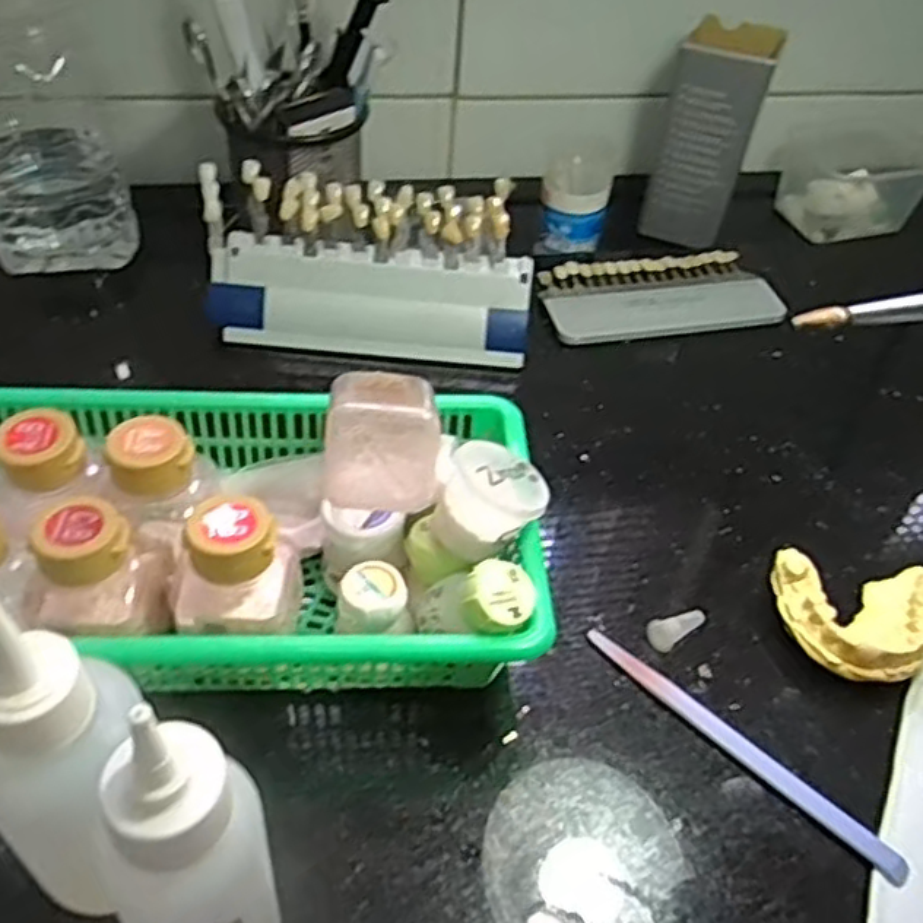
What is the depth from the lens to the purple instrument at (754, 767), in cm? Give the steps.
Edge pixels: (590, 629), (908, 878)
Real span across the line of sight: about 15.7 cm
Apparent span = sqrt((908 - 590)^2 + (878 - 629)^2) = 404 px
Focal length: about 880 px
Distance = focal length * real span / apparent span = 880 * 15.7 / 404 = 34.2 cm
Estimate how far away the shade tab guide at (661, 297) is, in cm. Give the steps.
Edge pixels: (544, 309), (773, 288)
Real span across the line of sight: about 14.2 cm
Apparent span = sqrt((773 - 544)^2 + (309 - 288)^2) = 230 px
Distance = focal length * real span / apparent span = 880 * 14.2 / 230 = 54.3 cm
